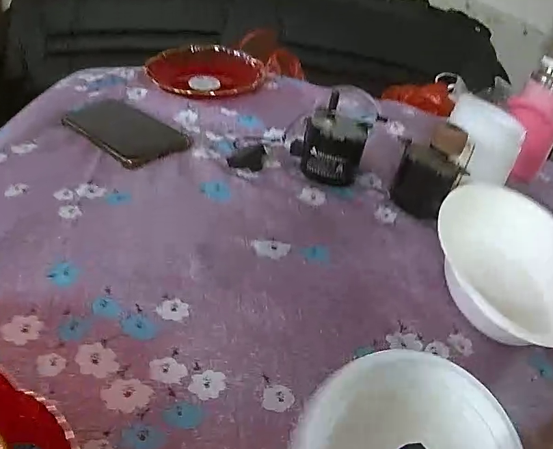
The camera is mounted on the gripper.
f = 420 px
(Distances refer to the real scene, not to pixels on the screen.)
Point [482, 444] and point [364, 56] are 140.7 centimetres apart.
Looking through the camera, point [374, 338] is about 26.7 centimetres away.
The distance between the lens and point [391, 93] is 117.9 centimetres.
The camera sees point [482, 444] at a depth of 17.7 centimetres.
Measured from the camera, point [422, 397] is 19.1 centimetres away.
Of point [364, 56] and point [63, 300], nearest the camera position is point [63, 300].
